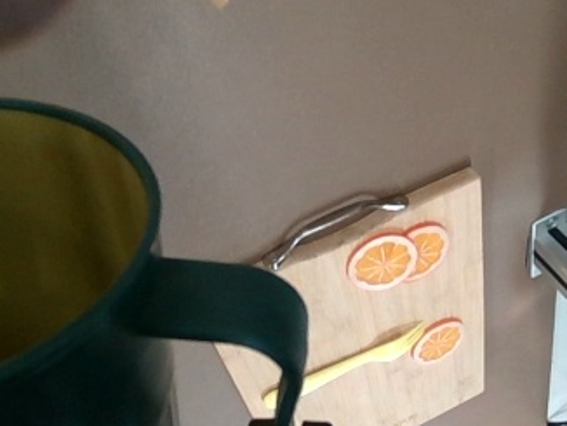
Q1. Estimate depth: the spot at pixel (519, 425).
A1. Approx. 34.5 inches.

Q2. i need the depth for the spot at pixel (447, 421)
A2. Approx. 30.9 inches.

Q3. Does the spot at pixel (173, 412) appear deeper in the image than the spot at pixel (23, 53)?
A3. No.

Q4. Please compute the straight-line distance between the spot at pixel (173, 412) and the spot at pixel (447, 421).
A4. Approx. 27.9 inches.

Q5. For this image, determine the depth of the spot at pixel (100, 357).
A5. Approx. 4.3 inches.

